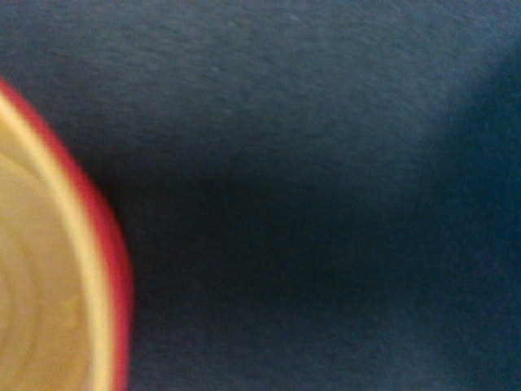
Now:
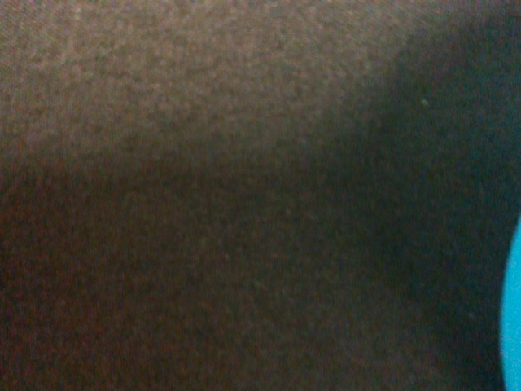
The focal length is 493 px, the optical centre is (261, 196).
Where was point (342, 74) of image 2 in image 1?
[460, 71]
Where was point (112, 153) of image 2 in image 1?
[305, 112]
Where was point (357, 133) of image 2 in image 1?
[468, 111]
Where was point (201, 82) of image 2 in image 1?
[367, 70]
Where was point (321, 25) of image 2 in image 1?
[449, 39]
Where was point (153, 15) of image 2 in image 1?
[339, 24]
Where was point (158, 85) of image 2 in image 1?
[338, 70]
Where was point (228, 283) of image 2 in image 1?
[373, 202]
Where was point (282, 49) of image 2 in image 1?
[422, 52]
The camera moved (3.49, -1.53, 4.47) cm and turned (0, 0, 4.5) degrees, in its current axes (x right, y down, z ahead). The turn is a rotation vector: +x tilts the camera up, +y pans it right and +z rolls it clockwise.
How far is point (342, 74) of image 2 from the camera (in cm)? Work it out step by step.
In image 1: (460, 71)
Lens distortion: small
Corrected for the turn = (460, 71) rotated by (0, 0, -4.5) degrees = (450, 56)
Shift in x = 450 − 342 = 108 px
Pixels from centre = 450 − 261 = 189 px
Depth = (focal length × move right − pixels from centre × move ahead) ÷ shift = (493 × 3.49 − 189 × 4.47) ÷ 108 = (1720.57 − 844.83) ÷ 108 = 875.74 ÷ 108 = 8.1 cm
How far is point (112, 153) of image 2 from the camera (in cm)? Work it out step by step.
In image 1: (305, 112)
Lens distortion: small
Corrected for the turn = (305, 112) rotated by (0, 0, -4.5) degrees = (298, 109)
Shift in x = 298 − 112 = 186 px
Pixels from centre = 298 − 261 = 37 px
Depth = (focal length × move right − pixels from centre × move ahead) ÷ shift = (493 × 3.49 − 37 × 4.47) ÷ 186 = (1720.57 − 165.39) ÷ 186 = 1555.18 ÷ 186 = 8.4 cm
